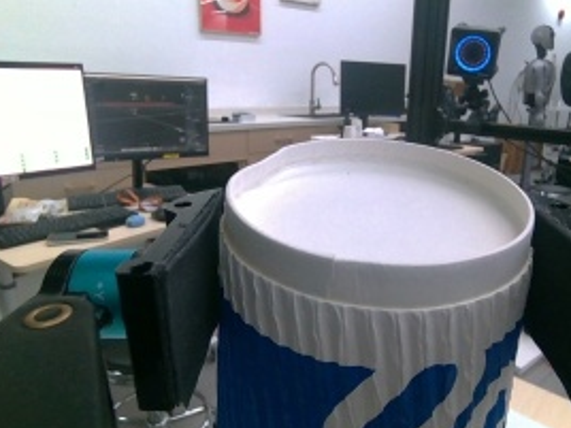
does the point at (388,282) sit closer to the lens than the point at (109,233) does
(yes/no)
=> yes
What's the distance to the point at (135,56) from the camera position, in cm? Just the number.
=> 283
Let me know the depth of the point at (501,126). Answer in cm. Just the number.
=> 124
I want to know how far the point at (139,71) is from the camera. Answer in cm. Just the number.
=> 287
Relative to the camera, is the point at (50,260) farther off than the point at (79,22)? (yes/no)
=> no
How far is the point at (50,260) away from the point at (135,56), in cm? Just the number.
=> 192
